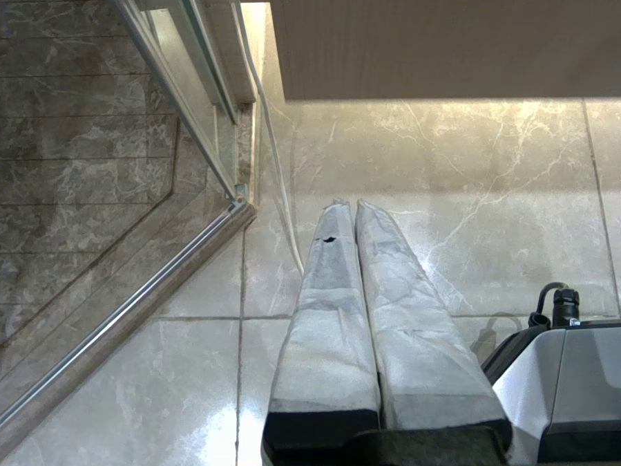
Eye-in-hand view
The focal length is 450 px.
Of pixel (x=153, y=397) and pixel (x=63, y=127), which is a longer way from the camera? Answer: Pixel (x=63, y=127)
